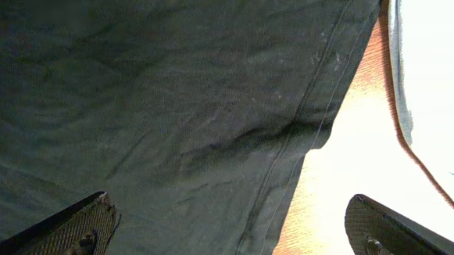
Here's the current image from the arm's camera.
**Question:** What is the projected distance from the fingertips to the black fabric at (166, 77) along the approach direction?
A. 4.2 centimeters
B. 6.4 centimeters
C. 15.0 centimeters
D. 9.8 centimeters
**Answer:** C. 15.0 centimeters

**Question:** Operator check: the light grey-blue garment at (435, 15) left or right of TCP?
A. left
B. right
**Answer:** B. right

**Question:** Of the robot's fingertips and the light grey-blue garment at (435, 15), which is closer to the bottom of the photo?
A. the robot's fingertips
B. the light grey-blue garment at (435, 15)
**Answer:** A. the robot's fingertips

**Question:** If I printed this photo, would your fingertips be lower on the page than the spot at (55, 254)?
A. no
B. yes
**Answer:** A. no

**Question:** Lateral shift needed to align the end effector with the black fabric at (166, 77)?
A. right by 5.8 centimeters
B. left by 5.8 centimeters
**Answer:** B. left by 5.8 centimeters

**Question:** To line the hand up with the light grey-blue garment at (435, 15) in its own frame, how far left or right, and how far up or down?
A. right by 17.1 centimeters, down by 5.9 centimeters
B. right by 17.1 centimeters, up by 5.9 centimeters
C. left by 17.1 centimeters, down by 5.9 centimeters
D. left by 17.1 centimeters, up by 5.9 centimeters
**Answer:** B. right by 17.1 centimeters, up by 5.9 centimeters

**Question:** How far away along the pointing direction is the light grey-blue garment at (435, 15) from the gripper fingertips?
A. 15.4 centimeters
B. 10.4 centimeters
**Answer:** A. 15.4 centimeters

